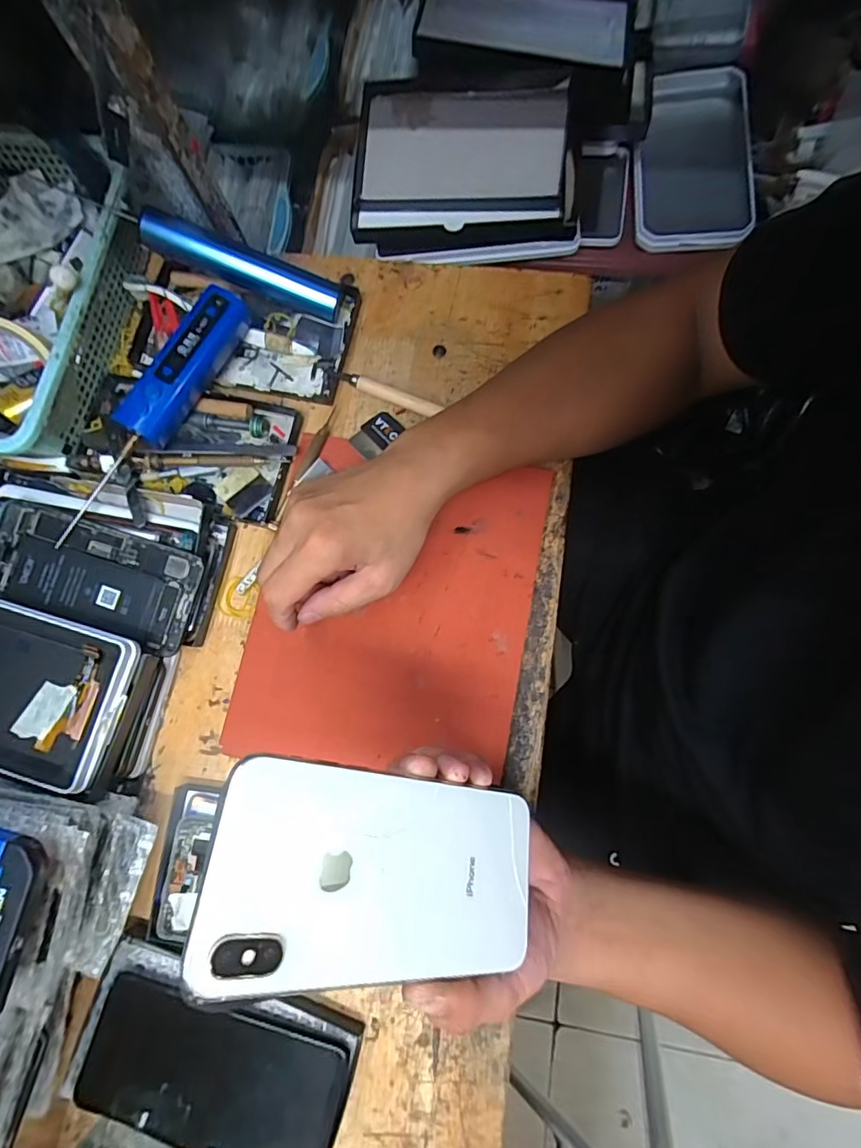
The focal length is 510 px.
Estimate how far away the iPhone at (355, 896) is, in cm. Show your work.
Endpoints: (200, 885), (528, 885)
Actual size ~ 12.6 cm
Size in the image = 528 - 200 = 328 px
Distance = focal length * actual size / size in the image = 510 * 12.6 / 328 = 19.6 cm
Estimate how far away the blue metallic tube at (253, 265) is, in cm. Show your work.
Endpoints: (138, 226), (339, 306)
Actual size ~ 17.4 cm
Size in the image = sqrt((339 - 138)**2 + (306 - 226)**2) = 216 px
Distance = focal length * actual size / size in the image = 510 * 17.4 / 216 = 41.1 cm
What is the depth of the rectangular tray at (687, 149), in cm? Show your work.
Endpoints: (690, 70), (697, 252)
Actual size ~ 16.0 cm
Size in the image = sqrt((697 - 690)**2 + (252 - 70)**2) = 182 px
Distance = focal length * actual size / size in the image = 510 * 16.0 / 182 = 44.8 cm
